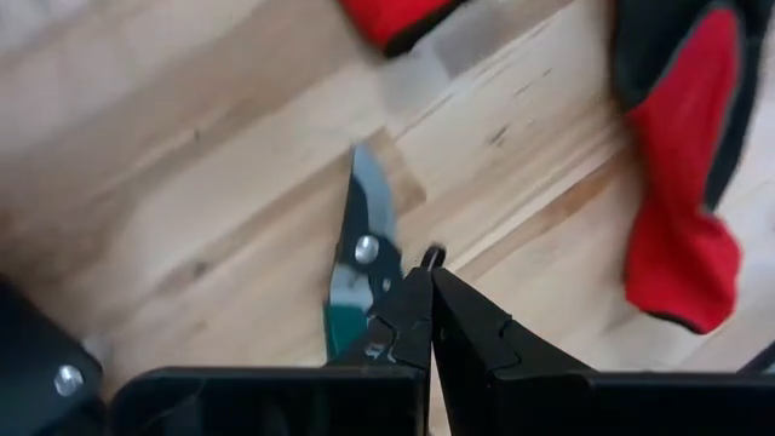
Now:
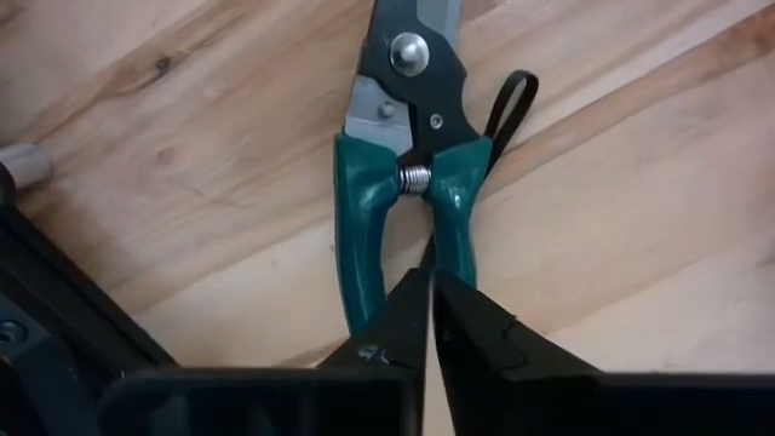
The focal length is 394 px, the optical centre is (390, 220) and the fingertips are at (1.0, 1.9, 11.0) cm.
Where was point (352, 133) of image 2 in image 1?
[335, 298]
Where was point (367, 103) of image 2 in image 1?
[343, 278]
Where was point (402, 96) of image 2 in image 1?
[364, 270]
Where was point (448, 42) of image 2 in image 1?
[388, 239]
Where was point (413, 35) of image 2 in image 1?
[368, 237]
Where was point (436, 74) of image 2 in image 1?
[383, 256]
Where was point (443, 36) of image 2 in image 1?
[385, 235]
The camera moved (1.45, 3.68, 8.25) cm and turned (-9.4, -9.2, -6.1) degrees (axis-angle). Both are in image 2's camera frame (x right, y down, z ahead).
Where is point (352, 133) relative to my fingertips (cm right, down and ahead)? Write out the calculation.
In image 1: (335, 298)
Lens distortion: small
With the camera's turn undone = (335, 298) rotated by (9.4, 9.2, 6.1) degrees = (395, 229)
Shift in y = 229 - 133 = 96 px
Pixels from centre = 229 - 220 = 9 px
Depth = (focal length · move down - pixels from centre · move ahead) / shift = (394 · 3.68 - 9 · 8.25) / 96 = (1449.92 - 74.25) / 96 = 1375.67 / 96 = 14.3 cm
Right of the camera = (x - centre x) · depth / focal length = (352 - 390) · 14.3 / 394 = -1.4 cm
Down from the camera = (y - centre y) · depth / focal length = (133 - 220) · 14.3 / 394 = -3.2 cm
From the fingertips = (right, down, depth) - fingertips = (-1.4, -3.2, 14.3) - (1.0, 1.9, 11.0) = (-2.4, -5.1, 3.3) cm
Is that point where the fingertips would close? no
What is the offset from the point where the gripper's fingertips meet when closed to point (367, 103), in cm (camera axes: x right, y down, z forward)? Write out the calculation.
In image 1: (343, 278)
Lens distortion: small
With the camera's turn undone = (343, 278) rotated by (9.4, 9.2, 6.1) degrees = (404, 211)
Shift in y = 211 - 103 = 108 px
Pixels from centre = 211 - 220 = -9 px
Depth = (focal length · move down - pixels from centre · move ahead) / shift = (394 · 3.68 - (-9) · 8.25) / 108 = (1449.92 - (-74.25)) / 108 = 1524.17 / 108 = 14.1 cm
Right of the camera = (x - centre x) · depth / focal length = (367 - 390) · 14.1 / 394 = -0.8 cm
Down from the camera = (y - centre y) · depth / focal length = (103 - 220) · 14.1 / 394 = -4.2 cm
From the fingertips = (right, down, depth) - fingertips = (-0.8, -4.2, 14.1) - (1.0, 1.9, 11.0) = (-1.8, -6.1, 3.1) cm
Is that point where the fingertips would close? no
